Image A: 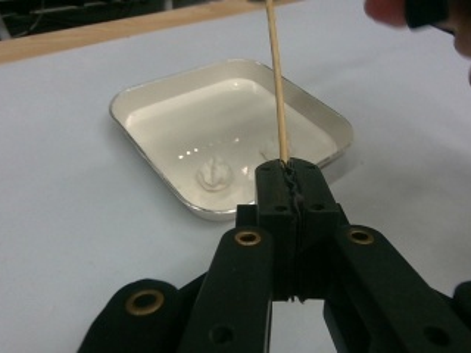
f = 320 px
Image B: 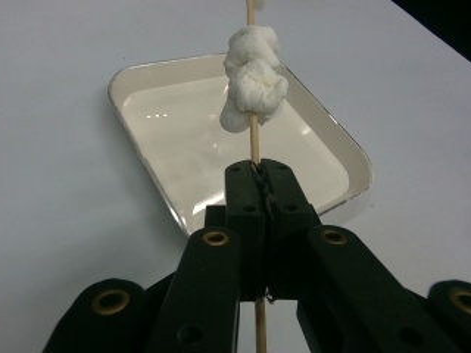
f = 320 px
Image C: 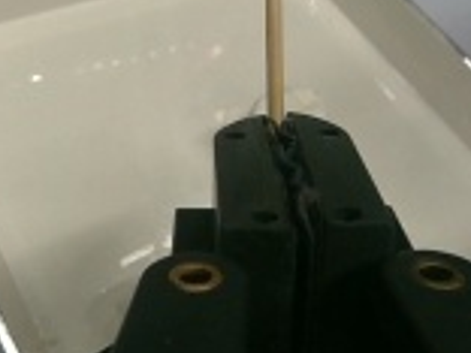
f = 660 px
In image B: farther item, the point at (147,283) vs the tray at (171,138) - the tray at (171,138)
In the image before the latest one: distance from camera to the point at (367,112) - 11.8 inches
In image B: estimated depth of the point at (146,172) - 7.7 inches
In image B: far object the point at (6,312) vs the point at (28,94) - the point at (28,94)
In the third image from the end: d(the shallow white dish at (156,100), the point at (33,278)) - 6.5 inches
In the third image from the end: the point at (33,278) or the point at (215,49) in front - the point at (33,278)
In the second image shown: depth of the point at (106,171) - 7.4 inches
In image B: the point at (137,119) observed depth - 8.4 inches
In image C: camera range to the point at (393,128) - 7.9 inches
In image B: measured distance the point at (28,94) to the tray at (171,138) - 3.8 inches
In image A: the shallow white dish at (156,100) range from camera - 11.0 inches
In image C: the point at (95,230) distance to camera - 6.3 inches
